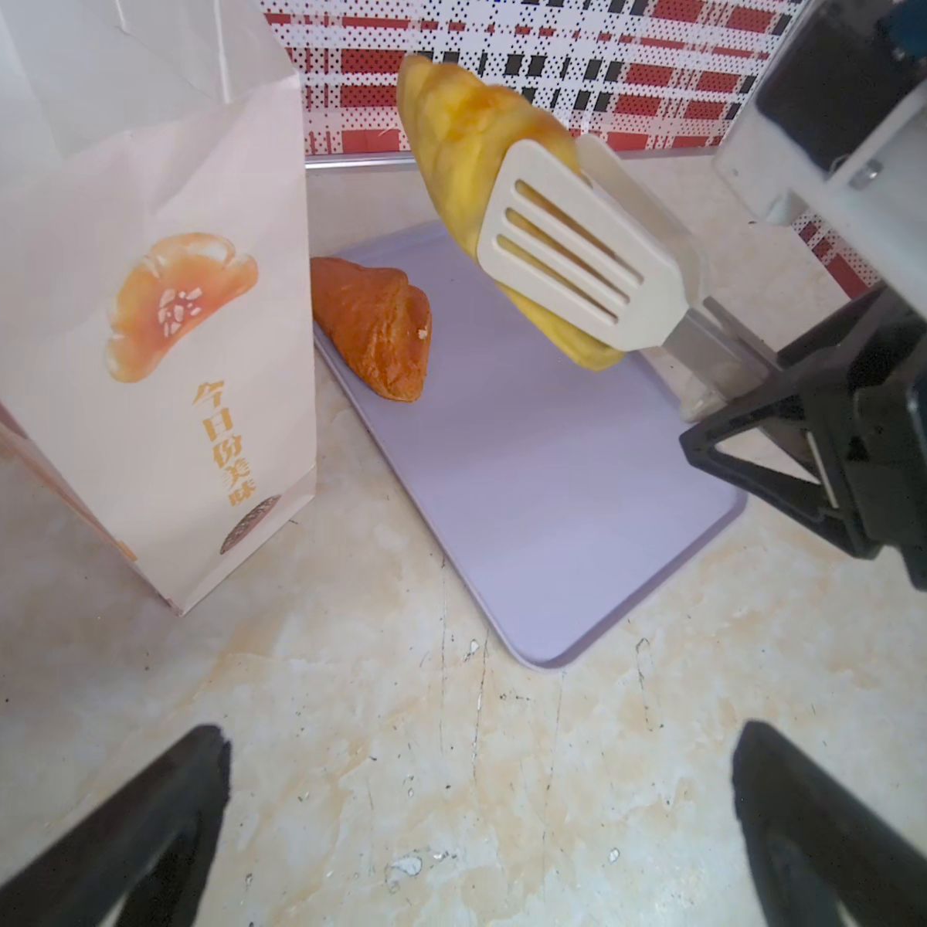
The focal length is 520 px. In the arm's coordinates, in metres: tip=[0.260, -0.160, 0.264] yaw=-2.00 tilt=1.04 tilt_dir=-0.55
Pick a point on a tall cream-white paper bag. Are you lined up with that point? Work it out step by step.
Tall cream-white paper bag: pixel (177, 337)
Spot straight below the gripper: (384, 792)
Error right in the image ≈ -0.096 m
Error up in the image ≈ 0.123 m
Image right, in the arm's axes = (cos(yaw), sin(yaw)) = (cos(-2.00), sin(-2.00)) = (-0.416, -0.909)
Image up, in the arm's axes = (-sin(yaw), cos(yaw)) = (0.909, -0.416)
Move = error right × image right + error up × image up = -0.096 × (-0.416, -0.909) + 0.123 × (0.909, -0.416) = (0.152, 0.036) m
Target = tip + move = (0.260, -0.160) + (0.152, 0.036) = (0.412, -0.124) m
Length of the move = √(0.152² + 0.036²) = 0.156 m
Lined up (within 0.02 m)? 0.156 ≥ 0.02, so no
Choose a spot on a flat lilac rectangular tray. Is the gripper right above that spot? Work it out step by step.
Flat lilac rectangular tray: pixel (530, 497)
Spot straight below the gripper: (384, 792)
Error right in the image ≈ 0.097 m
Error up in the image ≈ 0.189 m
Image right, in the arm's axes = (cos(yaw), sin(yaw)) = (cos(-2.00), sin(-2.00)) = (-0.416, -0.909)
Image up, in the arm's axes = (-sin(yaw), cos(yaw)) = (0.909, -0.416)
Move = error right × image right + error up × image up = 0.097 × (-0.416, -0.909) + 0.189 × (0.909, -0.416) = (0.131, -0.167) m
Target = tip + move = (0.260, -0.160) + (0.131, -0.167) = (0.391, -0.327) m
Length of the move = √(0.131² + (-0.167)²) = 0.212 m
Lined up (within 0.02 m)? 0.212 ≥ 0.02, so no
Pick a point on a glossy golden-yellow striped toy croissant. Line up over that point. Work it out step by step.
Glossy golden-yellow striped toy croissant: pixel (466, 136)
Spot straight below the gripper: (384, 792)
Error right in the image ≈ -0.002 m
Error up in the image ≈ 0.204 m
Image right, in the arm's axes = (cos(yaw), sin(yaw)) = (cos(-2.00), sin(-2.00)) = (-0.416, -0.909)
Image up, in the arm's axes = (-sin(yaw), cos(yaw)) = (0.909, -0.416)
Move = error right × image right + error up × image up = -0.002 × (-0.416, -0.909) + 0.204 × (0.909, -0.416) = (0.186, -0.083) m
Target = tip + move = (0.260, -0.160) + (0.186, -0.083) = (0.446, -0.243) m
Length of the move = √(0.186² + (-0.083)²) = 0.204 m
Lined up already (within 0.02 m)? 0.204 ≥ 0.02, so no
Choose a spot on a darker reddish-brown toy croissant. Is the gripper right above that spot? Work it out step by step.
Darker reddish-brown toy croissant: pixel (374, 329)
Spot straight below the gripper: (384, 792)
Error right in the image ≈ -0.037 m
Error up in the image ≈ 0.285 m
Image right, in the arm's axes = (cos(yaw), sin(yaw)) = (cos(-2.00), sin(-2.00)) = (-0.416, -0.909)
Image up, in the arm's axes = (-sin(yaw), cos(yaw)) = (0.909, -0.416)
Move = error right × image right + error up × image up = -0.037 × (-0.416, -0.909) + 0.285 × (0.909, -0.416) = (0.274, -0.085) m
Target = tip + move = (0.260, -0.160) + (0.274, -0.085) = (0.534, -0.245) m
Length of the move = √(0.274² + (-0.085)²) = 0.287 m
Lined up (within 0.02 m)? 0.287 ≥ 0.02, so no
